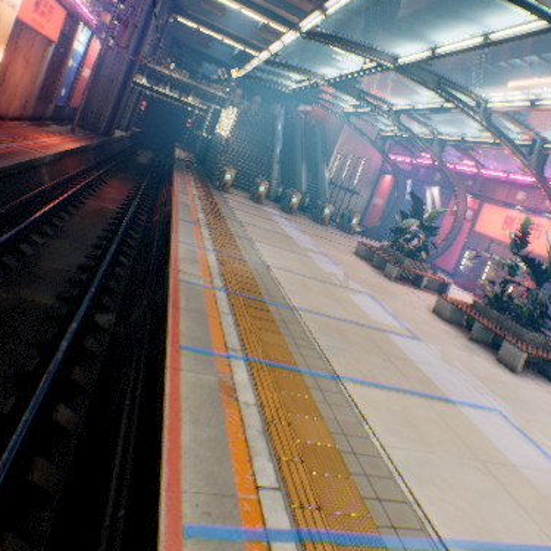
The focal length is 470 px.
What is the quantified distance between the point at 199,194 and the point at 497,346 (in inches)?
564

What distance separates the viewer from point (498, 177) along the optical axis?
70.8 feet

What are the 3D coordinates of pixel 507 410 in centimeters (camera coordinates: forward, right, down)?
(839, 419, 240)

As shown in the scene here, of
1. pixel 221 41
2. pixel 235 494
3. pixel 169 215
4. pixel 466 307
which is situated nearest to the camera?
pixel 235 494

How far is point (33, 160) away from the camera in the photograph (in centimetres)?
1608

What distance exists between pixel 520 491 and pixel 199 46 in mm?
69500

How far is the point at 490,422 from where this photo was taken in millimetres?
7612

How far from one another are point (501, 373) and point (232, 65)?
214ft

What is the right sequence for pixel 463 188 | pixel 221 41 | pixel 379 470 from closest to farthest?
pixel 379 470
pixel 463 188
pixel 221 41

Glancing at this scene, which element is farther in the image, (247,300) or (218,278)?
(218,278)

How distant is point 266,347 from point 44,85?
23.1 metres

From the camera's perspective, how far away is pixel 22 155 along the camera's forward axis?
52.6 ft

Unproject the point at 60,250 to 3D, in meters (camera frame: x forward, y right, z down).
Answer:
(12.58, -5.20, -0.73)

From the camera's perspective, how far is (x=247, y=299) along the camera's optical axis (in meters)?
9.57

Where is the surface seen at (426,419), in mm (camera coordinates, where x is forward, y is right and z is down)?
(6950, 2218, 2045)

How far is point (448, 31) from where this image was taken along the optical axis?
95.1 ft

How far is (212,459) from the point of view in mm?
4769

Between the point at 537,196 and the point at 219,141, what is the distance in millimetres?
20667

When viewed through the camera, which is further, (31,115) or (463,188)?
(31,115)

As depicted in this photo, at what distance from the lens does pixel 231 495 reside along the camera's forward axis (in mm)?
4399

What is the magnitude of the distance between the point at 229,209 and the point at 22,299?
1199cm

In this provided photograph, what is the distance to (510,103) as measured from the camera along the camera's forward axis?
43.5 ft
